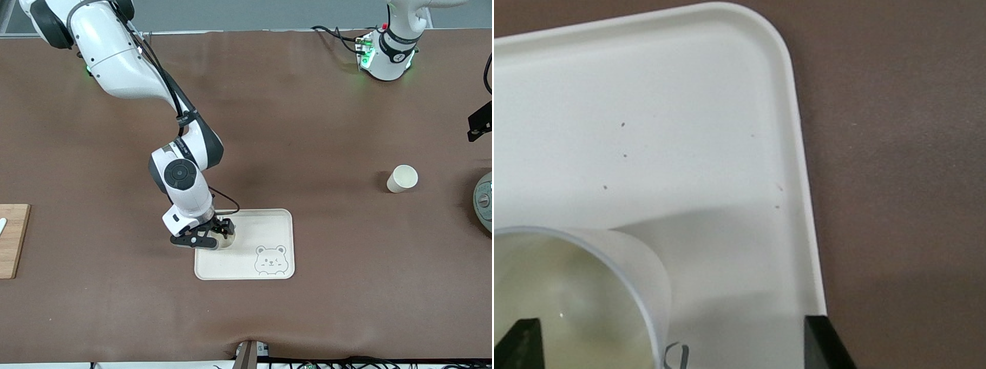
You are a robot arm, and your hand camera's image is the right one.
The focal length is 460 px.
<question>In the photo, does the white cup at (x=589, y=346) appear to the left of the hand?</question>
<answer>Yes</answer>
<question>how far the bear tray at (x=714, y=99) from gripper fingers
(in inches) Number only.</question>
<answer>3.8</answer>
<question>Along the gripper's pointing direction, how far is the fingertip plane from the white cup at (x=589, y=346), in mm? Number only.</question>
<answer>34</answer>
